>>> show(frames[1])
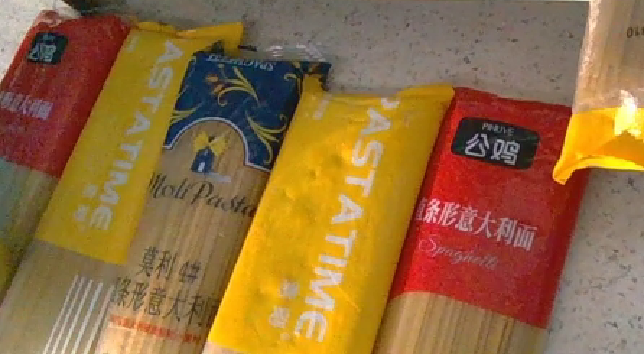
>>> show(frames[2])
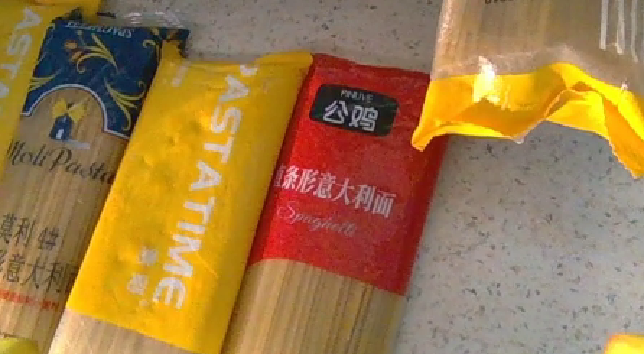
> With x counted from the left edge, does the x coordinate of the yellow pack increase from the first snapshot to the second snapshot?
no
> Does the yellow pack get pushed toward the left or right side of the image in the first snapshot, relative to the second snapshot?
right
